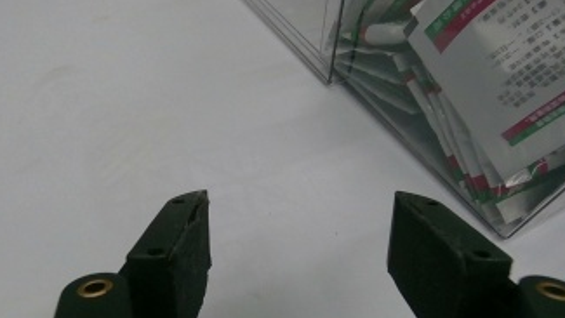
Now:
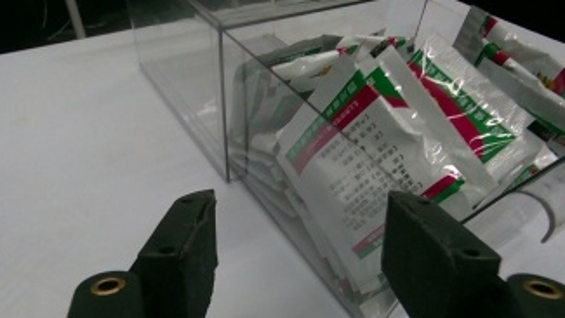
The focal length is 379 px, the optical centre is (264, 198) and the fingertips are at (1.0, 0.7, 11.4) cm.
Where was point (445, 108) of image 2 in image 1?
out of view
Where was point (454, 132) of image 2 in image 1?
out of view
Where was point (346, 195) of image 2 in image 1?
[513, 63]
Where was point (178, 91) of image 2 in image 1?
out of view
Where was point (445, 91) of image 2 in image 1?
out of view
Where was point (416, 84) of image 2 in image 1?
out of view
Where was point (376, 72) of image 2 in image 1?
out of view
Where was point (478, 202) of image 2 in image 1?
out of view
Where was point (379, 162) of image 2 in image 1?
out of view
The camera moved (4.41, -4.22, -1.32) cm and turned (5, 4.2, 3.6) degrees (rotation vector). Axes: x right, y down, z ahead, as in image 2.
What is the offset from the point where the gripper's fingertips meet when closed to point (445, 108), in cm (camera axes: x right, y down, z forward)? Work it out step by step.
Same point in image 1: out of view, so can't triangulate
Depth ≈ 17.1 cm
Right of the camera = (x − centre x) × depth ÷ focal length = (445 − 264) × 17.1 ÷ 379 = 8.2 cm
Down from the camera = (y − centre y) × depth ÷ focal length = (108 − 198) × 17.1 ÷ 379 = -4.1 cm
Offset = (right, down, depth) − fingertips = (8.2, -4.1, 17.1) − (1.0, 0.7, 11.4) = (7.2, -4.8, 5.7) cm
Is that point where the fingertips would close? no
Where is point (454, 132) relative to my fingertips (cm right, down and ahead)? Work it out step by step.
Same point in image 1: out of view, so can't triangulate
Depth ≈ 15.8 cm
Right of the camera = (x − centre x) × depth ÷ focal length = (454 − 264) × 15.8 ÷ 379 = 7.9 cm
Down from the camera = (y − centre y) × depth ÷ focal length = (132 − 198) × 15.8 ÷ 379 = -2.8 cm
Offset = (right, down, depth) − fingertips = (7.9, -2.8, 15.8) − (1.0, 0.7, 11.4) = (6.9, -3.5, 4.4) cm
Is that point where the fingertips would close? no
